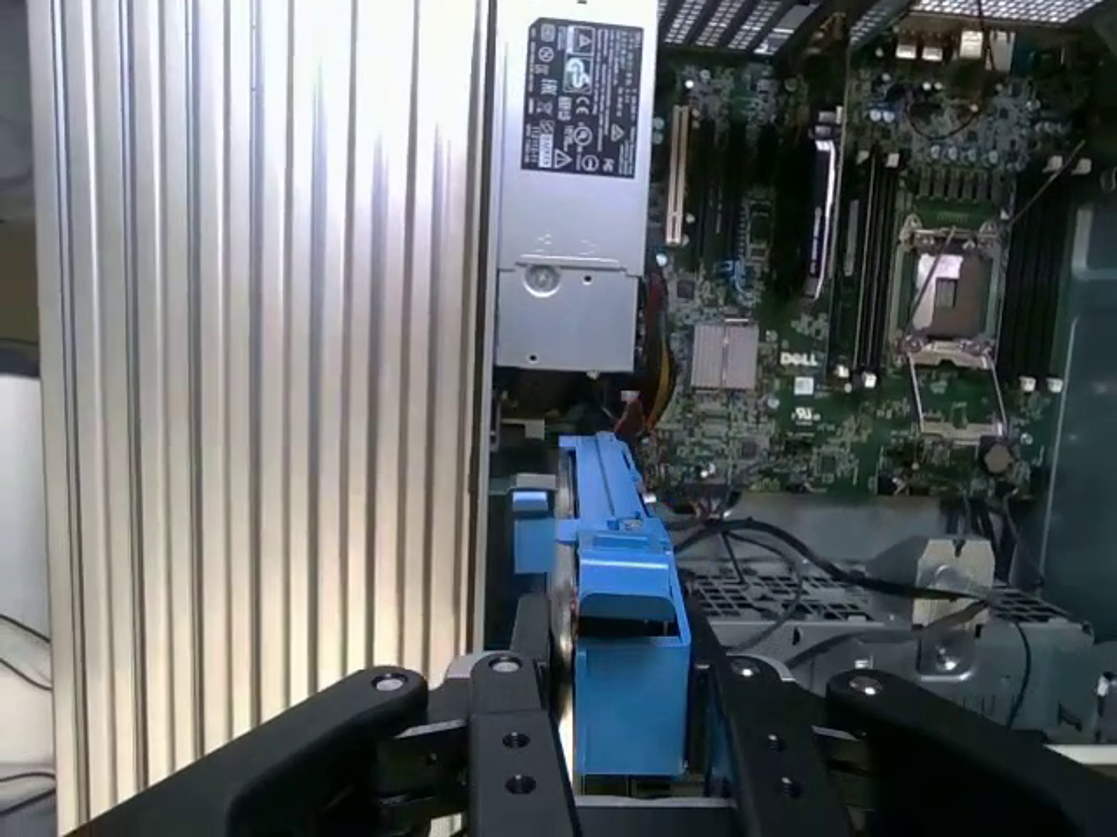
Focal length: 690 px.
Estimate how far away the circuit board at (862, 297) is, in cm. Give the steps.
Physical size ≈ 29.1 cm
Edges: (854, 495), (872, 61)
Size in pixels = √((872 - 854)² + (495 - 61)²) = 434 px
Depth = focal length · physical size / size in pixels = 690 · 29.1 / 434 = 46.3 cm
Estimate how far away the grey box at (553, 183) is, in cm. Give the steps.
Physical size ≈ 6.9 cm
Edges: (492, 182), (648, 186)
Size in pixels = √((648 - 492)² + (186 - 182)²) = 156 px
Depth = focal length · physical size / size in pixels = 690 · 6.9 / 156 = 30.5 cm
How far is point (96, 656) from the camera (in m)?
0.481
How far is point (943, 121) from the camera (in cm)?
45.7
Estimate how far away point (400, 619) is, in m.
0.498
